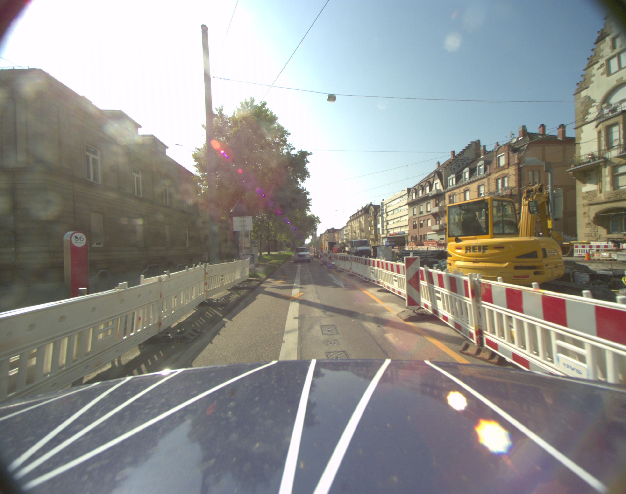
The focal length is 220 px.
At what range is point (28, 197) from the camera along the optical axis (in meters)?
10.3

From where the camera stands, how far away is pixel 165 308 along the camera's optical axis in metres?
4.12

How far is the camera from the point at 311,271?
51.6 ft

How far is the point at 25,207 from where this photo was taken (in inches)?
404

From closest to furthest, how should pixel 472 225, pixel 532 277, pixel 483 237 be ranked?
pixel 532 277
pixel 483 237
pixel 472 225

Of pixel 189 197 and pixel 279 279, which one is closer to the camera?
pixel 279 279

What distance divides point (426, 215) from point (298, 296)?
163 feet

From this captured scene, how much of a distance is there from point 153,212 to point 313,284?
15.7 m

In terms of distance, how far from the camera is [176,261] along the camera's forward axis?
2086cm

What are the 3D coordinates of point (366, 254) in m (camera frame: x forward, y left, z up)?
(24.89, -5.85, -0.58)

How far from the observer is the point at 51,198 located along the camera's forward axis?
10568 millimetres

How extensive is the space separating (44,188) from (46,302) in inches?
269

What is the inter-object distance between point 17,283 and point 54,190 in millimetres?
4636

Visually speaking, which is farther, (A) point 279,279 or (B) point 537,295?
(A) point 279,279

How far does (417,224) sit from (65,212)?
185 feet

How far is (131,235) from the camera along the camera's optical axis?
15443 millimetres

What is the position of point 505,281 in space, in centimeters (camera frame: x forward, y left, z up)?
(439, -383, -64)

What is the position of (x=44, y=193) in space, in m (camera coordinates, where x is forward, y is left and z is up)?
(10.33, 12.67, 2.62)

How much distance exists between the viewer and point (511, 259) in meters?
4.37

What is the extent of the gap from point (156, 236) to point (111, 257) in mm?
4660

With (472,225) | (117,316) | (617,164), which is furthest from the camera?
(617,164)

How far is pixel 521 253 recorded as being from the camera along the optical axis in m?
4.29
